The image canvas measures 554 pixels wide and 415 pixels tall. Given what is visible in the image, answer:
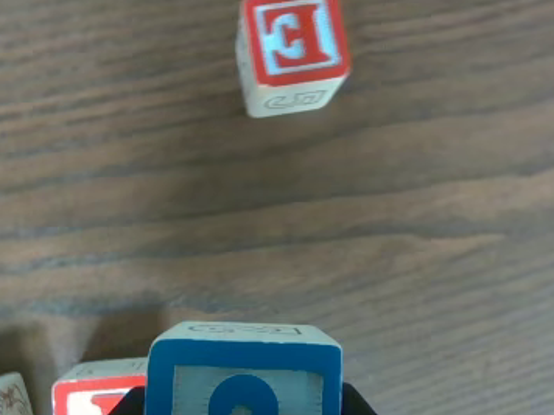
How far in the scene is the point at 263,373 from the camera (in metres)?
0.075

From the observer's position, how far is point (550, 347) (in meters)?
0.190

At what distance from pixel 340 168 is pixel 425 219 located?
0.037 meters

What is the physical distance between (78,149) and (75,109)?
0.015m

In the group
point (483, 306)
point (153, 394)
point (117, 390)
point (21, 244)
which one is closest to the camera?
point (153, 394)

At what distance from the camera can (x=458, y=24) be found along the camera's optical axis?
201mm

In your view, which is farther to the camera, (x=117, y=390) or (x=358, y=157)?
(x=358, y=157)

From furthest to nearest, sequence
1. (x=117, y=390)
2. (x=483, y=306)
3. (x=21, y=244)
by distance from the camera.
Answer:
1. (x=483, y=306)
2. (x=21, y=244)
3. (x=117, y=390)

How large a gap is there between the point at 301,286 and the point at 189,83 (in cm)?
8.4

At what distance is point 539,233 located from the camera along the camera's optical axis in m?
0.195

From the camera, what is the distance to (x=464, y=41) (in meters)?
0.201

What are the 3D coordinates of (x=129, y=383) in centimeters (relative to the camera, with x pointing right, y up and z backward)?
(-4.2, -5.0, -13.8)

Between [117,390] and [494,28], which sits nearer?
[117,390]

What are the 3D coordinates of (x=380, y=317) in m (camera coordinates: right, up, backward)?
(0.037, -0.040, -0.182)

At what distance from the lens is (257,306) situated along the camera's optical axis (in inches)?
6.93

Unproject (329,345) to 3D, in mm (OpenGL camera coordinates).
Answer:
(8, -21, -78)

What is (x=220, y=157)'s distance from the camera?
181mm

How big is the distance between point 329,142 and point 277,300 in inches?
2.38

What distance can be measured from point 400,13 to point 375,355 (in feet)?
0.419

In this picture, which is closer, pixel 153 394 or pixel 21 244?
pixel 153 394

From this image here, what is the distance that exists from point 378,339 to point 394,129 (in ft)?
0.252

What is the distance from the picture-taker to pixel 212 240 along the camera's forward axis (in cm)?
17.7

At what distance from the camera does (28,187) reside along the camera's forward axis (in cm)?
17.0
